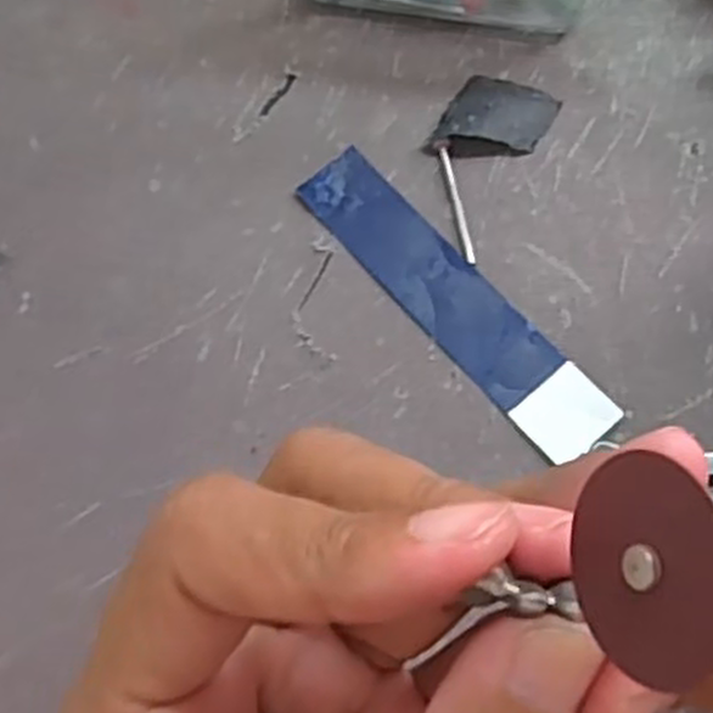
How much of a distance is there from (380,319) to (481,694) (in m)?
0.130

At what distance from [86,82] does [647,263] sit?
0.169m

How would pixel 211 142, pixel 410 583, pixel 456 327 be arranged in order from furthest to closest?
pixel 211 142, pixel 456 327, pixel 410 583

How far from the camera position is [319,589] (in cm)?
12.0

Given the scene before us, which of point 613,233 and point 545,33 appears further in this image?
point 545,33

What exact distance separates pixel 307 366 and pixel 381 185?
55mm

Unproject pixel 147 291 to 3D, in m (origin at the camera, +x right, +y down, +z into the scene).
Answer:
(-0.054, -0.018, 0.248)

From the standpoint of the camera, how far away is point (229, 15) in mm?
280

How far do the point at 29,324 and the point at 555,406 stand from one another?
135mm

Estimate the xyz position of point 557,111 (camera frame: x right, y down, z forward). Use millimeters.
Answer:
(57, -70, 255)

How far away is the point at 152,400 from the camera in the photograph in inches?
9.33

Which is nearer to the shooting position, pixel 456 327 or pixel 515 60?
pixel 456 327

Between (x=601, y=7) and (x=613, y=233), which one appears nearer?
(x=613, y=233)

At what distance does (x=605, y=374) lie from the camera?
0.743 ft

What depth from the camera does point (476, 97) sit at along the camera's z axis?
0.256 m

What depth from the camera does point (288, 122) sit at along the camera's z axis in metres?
0.263

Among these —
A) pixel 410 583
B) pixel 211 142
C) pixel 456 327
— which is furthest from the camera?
pixel 211 142

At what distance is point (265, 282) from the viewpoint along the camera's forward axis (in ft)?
0.804

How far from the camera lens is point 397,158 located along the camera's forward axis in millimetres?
256

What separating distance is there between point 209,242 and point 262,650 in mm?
126

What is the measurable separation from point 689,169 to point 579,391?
74 mm

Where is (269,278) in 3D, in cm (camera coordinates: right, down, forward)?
(-2.2, -2.1, 24.5)

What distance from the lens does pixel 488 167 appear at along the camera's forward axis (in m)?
0.251
